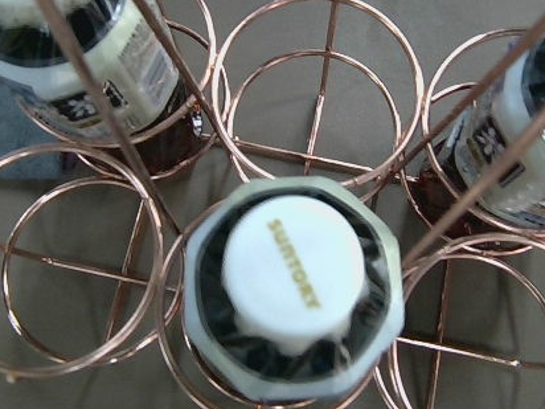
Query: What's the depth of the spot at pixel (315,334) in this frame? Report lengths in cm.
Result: About 12.9 cm.
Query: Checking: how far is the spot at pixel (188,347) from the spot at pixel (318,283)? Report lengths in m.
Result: About 0.223 m.
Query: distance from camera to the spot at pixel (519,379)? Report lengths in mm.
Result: About 332 mm.
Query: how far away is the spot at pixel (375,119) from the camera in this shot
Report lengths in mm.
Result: About 363 mm.
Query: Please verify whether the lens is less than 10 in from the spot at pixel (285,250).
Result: Yes.
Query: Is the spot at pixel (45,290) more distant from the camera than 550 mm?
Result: No.
